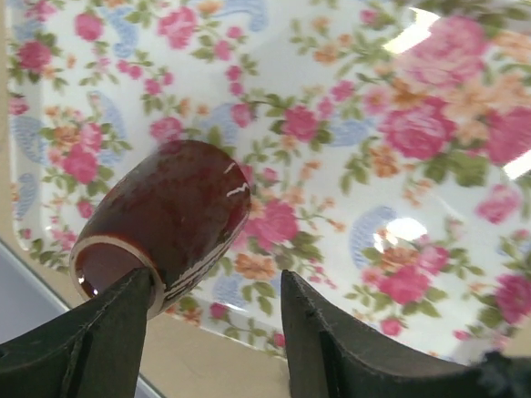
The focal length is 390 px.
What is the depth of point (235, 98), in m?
0.20
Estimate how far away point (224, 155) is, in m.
0.21
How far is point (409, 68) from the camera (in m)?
0.17
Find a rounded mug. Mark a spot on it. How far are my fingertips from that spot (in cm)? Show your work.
Where the fingertips would meet: at (215, 278), depth ≈ 14.8 cm
Rounded mug: at (172, 210), depth ≈ 16.5 cm
Ahead = object depth − fingertip depth = 16.5 − 14.8 = 1.7 cm
Right of the fingertips ≈ -1.9 cm
Down from the fingertips ≈ -2.5 cm
Straight-line distance = √(ahead² + right² + down²) = √(1.7² + (-1.9)² + (-2.5)²) = 3.6 cm
